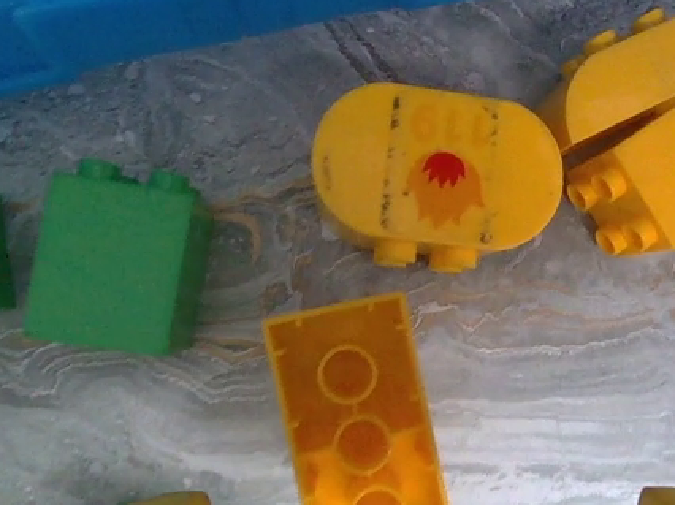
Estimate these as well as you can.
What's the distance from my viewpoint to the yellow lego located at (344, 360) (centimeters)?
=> 13.7 centimeters
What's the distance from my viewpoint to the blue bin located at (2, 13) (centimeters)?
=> 11.8 centimeters
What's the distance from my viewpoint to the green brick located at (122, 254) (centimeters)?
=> 14.1 centimeters
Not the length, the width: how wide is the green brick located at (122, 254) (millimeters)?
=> 39 millimeters
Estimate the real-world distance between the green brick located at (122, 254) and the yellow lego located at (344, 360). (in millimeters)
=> 56 millimeters
